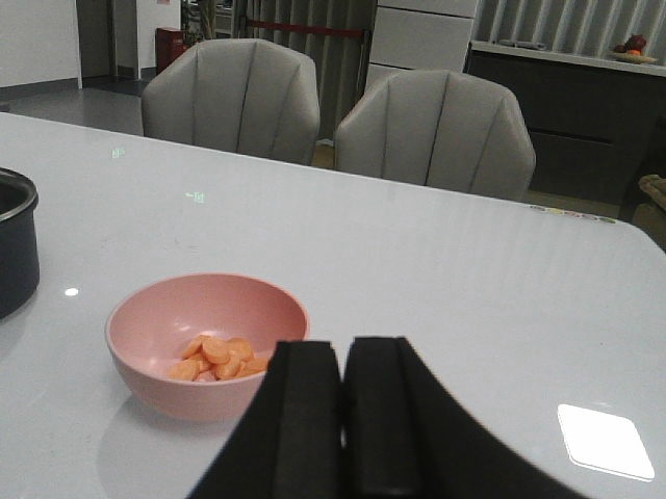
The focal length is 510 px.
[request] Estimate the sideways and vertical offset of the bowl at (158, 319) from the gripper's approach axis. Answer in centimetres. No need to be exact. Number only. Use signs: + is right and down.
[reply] (-13, 12)
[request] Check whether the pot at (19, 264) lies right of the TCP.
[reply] nope
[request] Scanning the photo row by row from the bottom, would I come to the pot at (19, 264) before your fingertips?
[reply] nope
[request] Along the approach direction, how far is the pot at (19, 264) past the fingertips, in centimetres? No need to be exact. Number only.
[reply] 28
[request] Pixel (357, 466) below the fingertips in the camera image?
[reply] yep
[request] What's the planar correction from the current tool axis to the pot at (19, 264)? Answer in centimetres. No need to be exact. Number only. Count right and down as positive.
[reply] (-25, 9)
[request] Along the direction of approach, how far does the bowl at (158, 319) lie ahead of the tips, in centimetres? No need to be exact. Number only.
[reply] 24
